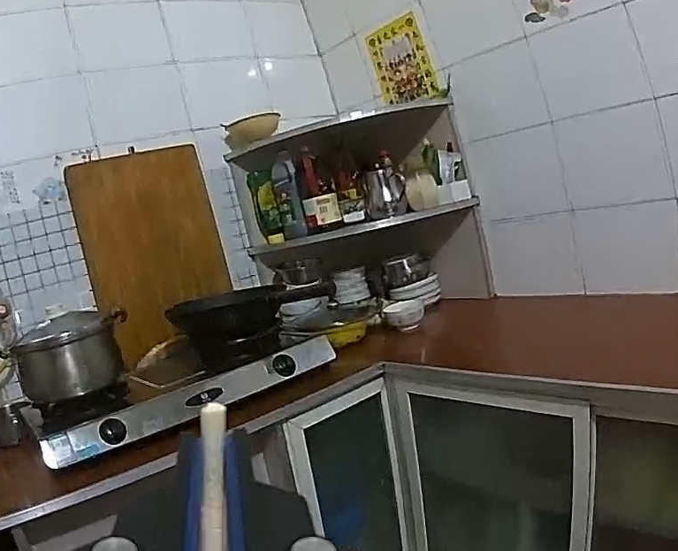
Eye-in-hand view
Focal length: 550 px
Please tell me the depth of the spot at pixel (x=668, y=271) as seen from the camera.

1.26 m

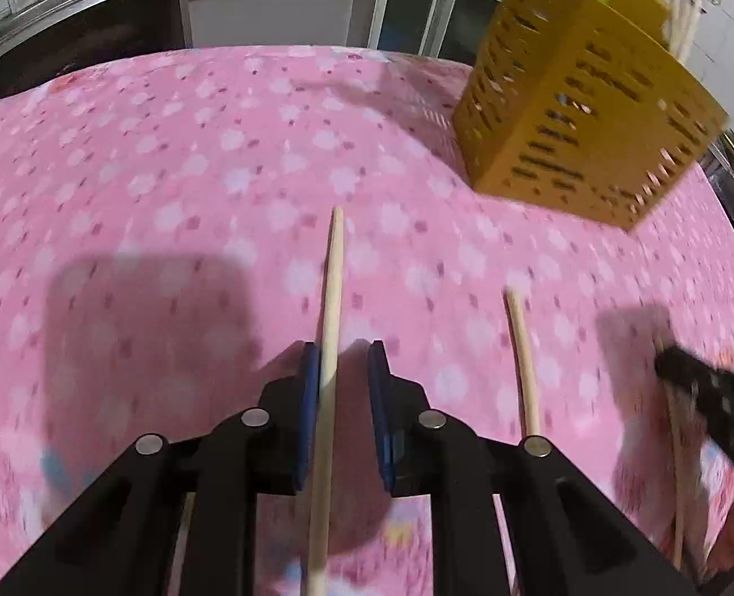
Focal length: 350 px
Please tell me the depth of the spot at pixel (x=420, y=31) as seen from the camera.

1.01 m

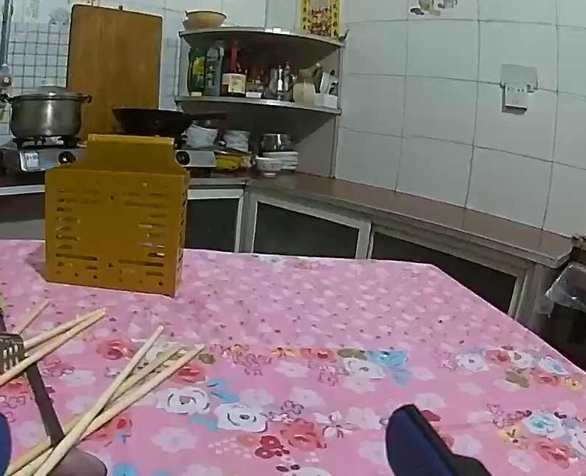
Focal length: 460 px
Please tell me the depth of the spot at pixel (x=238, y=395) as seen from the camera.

0.31 m

